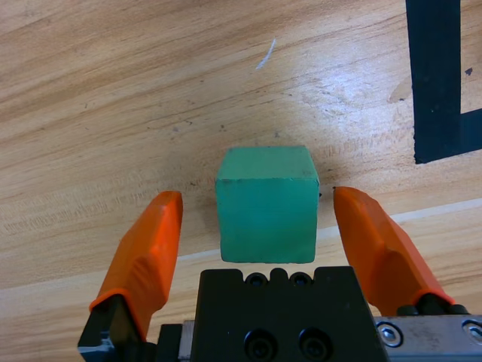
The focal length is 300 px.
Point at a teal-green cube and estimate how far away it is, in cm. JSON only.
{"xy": [266, 185], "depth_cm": 11.4}
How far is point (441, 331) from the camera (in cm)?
6.9
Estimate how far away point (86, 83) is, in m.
0.144
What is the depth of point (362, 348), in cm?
6.1
